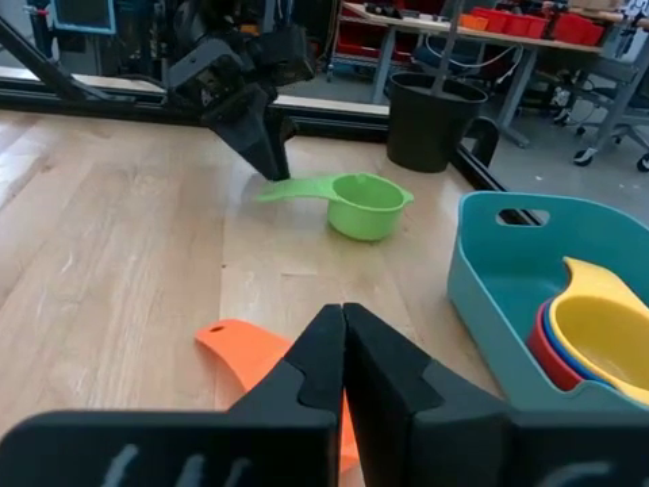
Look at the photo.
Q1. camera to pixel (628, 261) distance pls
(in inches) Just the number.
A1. 13

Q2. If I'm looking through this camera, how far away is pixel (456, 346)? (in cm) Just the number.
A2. 31

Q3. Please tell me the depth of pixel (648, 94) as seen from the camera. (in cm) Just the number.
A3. 319

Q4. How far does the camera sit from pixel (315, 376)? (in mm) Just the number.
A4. 67

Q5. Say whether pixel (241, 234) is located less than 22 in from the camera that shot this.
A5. yes

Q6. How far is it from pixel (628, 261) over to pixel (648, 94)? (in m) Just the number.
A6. 3.66

